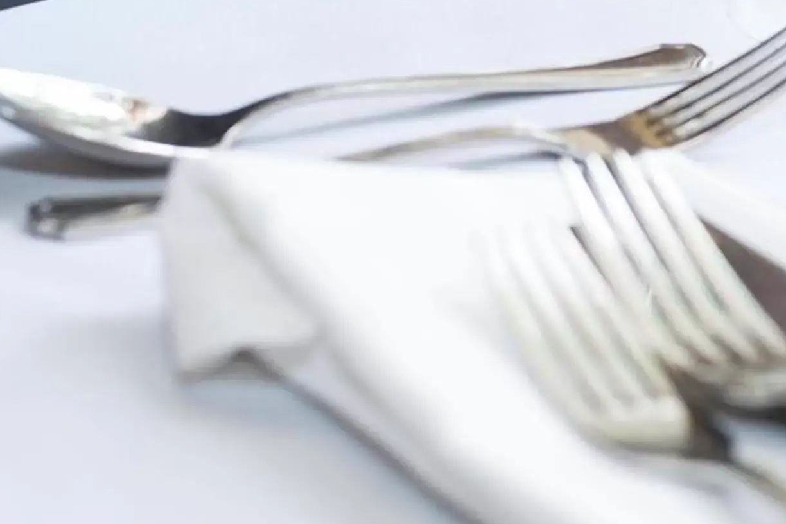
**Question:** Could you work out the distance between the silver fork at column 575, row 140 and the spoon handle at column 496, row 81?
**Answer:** 1.3 in

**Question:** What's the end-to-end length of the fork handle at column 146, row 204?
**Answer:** 4.5 in

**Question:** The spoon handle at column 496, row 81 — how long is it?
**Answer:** 4.5 in

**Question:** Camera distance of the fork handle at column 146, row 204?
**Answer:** 24.7 in

